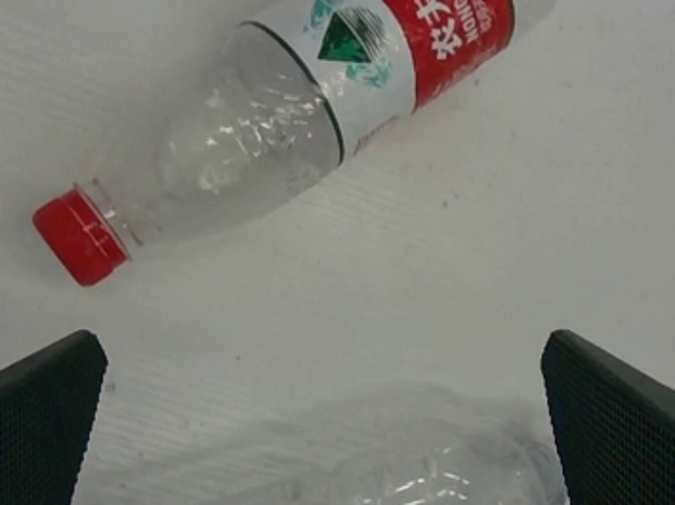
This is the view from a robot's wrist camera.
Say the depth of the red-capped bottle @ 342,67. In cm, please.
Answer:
25.5cm
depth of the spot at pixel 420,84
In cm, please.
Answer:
27.2cm
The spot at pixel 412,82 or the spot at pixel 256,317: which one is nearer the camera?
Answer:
the spot at pixel 412,82
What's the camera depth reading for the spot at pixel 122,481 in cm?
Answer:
29.4cm
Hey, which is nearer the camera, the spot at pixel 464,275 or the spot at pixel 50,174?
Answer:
the spot at pixel 50,174
